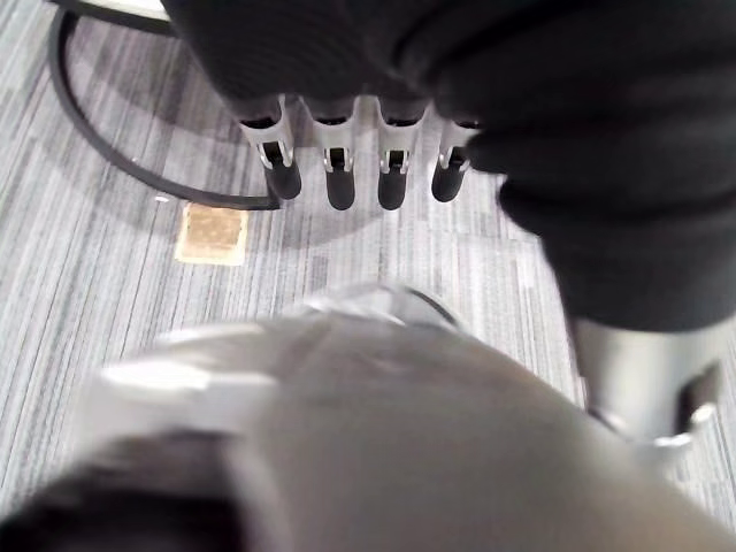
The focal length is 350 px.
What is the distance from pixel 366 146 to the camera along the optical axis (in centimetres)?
75.9

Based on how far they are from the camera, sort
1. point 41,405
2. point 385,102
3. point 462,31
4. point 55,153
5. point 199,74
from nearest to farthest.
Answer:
point 462,31 → point 385,102 → point 41,405 → point 55,153 → point 199,74

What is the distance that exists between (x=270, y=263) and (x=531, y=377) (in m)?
0.530

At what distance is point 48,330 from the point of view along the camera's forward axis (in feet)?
1.725

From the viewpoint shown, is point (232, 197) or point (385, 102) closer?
point (385, 102)

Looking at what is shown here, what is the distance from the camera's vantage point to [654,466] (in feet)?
0.396

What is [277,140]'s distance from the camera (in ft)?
0.410

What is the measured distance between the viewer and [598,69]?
6.3cm

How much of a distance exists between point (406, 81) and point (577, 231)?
52 millimetres

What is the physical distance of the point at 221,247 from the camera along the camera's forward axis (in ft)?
2.044

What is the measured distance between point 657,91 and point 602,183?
18 mm

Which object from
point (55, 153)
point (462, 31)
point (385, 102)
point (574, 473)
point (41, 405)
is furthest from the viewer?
point (55, 153)

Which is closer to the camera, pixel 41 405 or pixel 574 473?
pixel 574 473

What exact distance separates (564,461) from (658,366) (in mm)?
61

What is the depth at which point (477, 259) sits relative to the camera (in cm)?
73.8

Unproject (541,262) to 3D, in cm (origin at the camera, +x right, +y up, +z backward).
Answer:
(36.3, 5.3, -77.2)

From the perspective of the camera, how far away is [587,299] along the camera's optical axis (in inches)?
3.68

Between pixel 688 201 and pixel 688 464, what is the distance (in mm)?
944

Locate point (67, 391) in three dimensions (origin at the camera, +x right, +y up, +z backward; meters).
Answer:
(-0.458, -0.155, -0.512)

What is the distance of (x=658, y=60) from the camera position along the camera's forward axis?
0.059 metres

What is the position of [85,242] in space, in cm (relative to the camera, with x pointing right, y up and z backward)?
(-48.0, 7.3, -57.1)

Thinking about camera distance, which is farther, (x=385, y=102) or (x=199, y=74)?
(x=199, y=74)

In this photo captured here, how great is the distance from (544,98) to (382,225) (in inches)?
25.41
